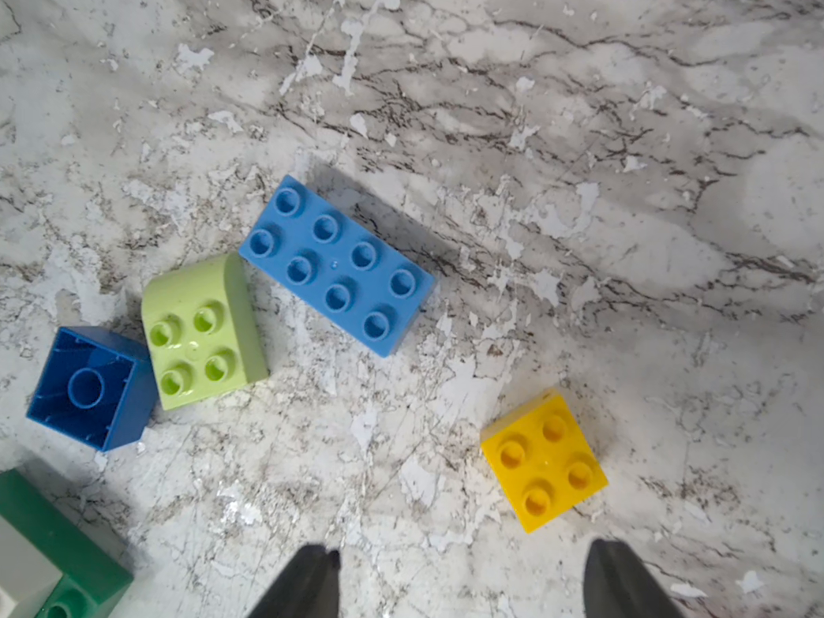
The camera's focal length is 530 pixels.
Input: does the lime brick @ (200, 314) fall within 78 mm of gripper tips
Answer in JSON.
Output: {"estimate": false}
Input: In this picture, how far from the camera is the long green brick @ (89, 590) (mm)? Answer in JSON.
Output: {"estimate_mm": 186}
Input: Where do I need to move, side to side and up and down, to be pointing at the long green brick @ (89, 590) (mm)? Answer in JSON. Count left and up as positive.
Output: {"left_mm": 127, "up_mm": -87}
